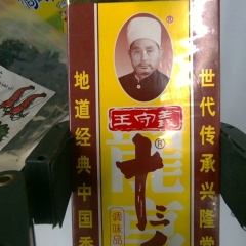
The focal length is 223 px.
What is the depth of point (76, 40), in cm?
7.9
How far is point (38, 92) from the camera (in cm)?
20.6
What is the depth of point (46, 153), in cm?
6.6
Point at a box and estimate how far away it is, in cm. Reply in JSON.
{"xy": [143, 127], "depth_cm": 7.9}
